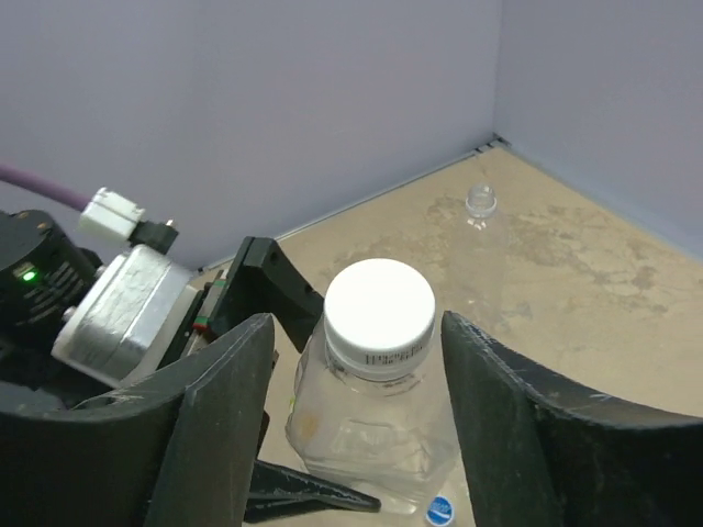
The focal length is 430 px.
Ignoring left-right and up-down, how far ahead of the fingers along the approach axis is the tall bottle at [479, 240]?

about 24.4 cm

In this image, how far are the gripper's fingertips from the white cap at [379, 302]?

about 1.1 cm

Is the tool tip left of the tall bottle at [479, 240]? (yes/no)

yes

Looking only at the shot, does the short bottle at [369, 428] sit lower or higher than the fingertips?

lower

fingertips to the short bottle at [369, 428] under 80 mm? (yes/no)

yes

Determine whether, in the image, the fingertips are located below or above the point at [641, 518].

above

